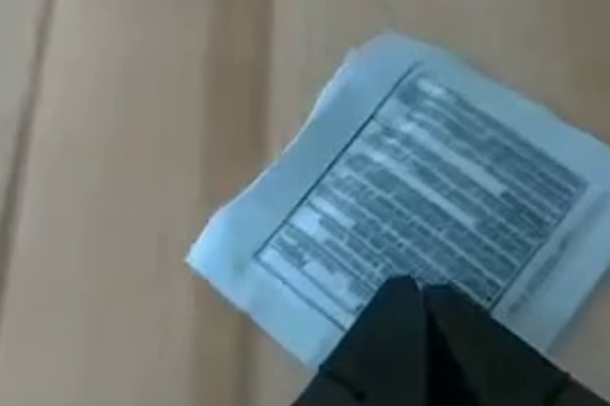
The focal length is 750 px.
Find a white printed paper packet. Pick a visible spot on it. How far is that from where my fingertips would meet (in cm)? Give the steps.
Where the fingertips would meet: at (431, 315), depth: about 11.0 cm
White printed paper packet: at (434, 182), depth: about 12.0 cm
Ahead = object depth - fingertip depth = 12.0 - 11.0 = 1.0 cm
Right of the fingertips: about 0.2 cm
Down from the fingertips: about -2.0 cm
Straight-line distance = sqrt(ahead^2 + right^2 + down^2) = sqrt(1.0^2 + 0.2^2 + (-2.0)^2) = 2.2 cm
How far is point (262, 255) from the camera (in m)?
0.118
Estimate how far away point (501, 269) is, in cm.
11.4
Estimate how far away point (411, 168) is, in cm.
12.1
